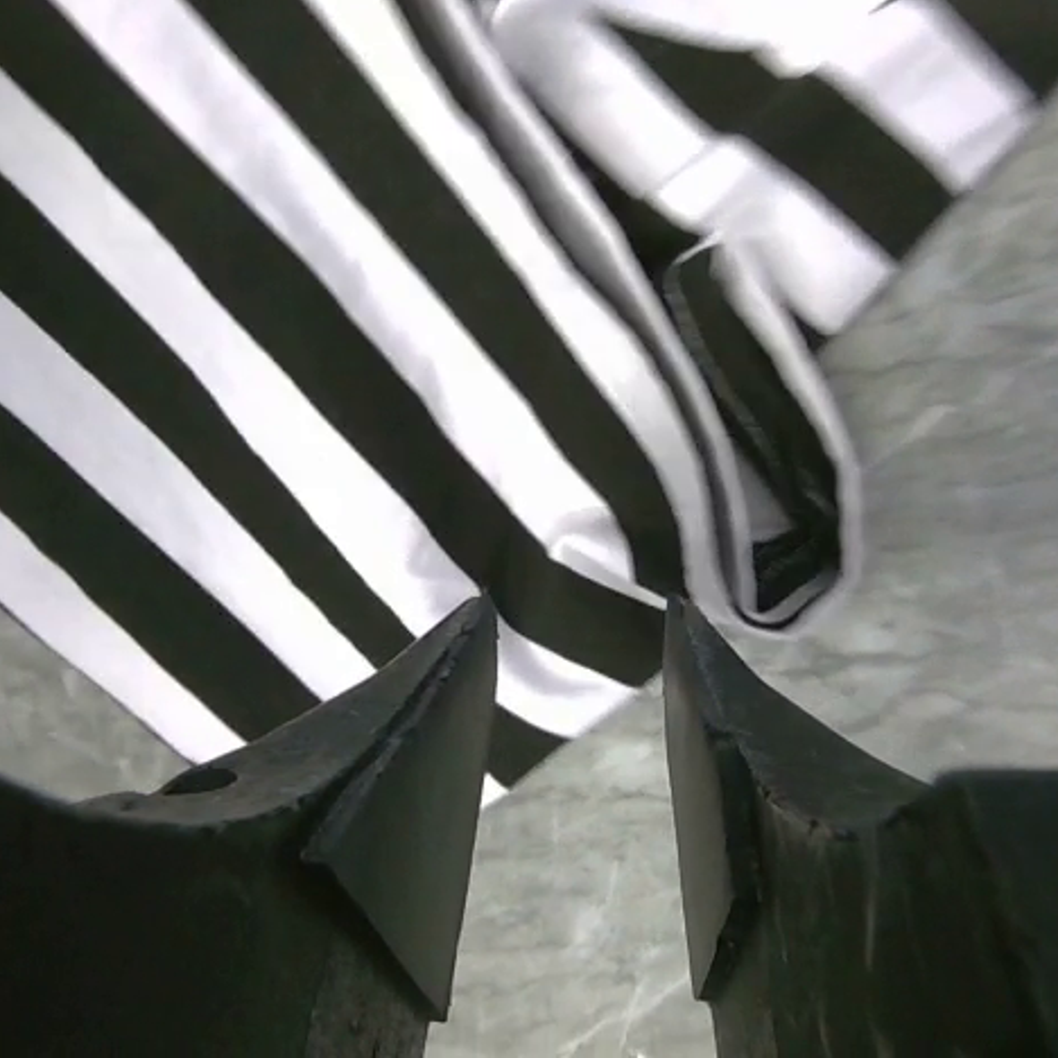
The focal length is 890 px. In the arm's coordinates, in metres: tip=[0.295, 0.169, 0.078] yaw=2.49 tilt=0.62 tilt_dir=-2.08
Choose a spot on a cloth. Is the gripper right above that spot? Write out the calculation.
Cloth: at (270, 347)
Where the gripper would land: (610, 534)
Offset right in the image ≈ -0.074 m
Offset up in the image ≈ 0.042 m
Image right, in the arm's axes = (cos(yaw), sin(yaw)) = (cos(2.49), sin(2.49)) = (-0.795, 0.606)
Image up, in the arm's axes = (-sin(yaw), cos(yaw)) = (-0.606, -0.795)
Move = offset right * image right + offset up * image up = -0.074 * (-0.795, 0.606) + 0.042 * (-0.606, -0.795) = (0.033, -0.078) m
Goal = tip + move = (0.295, 0.169) + (0.033, -0.078) = (0.328, 0.091) m
Distance to move = sqrt(0.033^2 + (-0.078)^2) = 0.085 m
Lined up (within 0.02 m)? 0.085 >= 0.02, so no
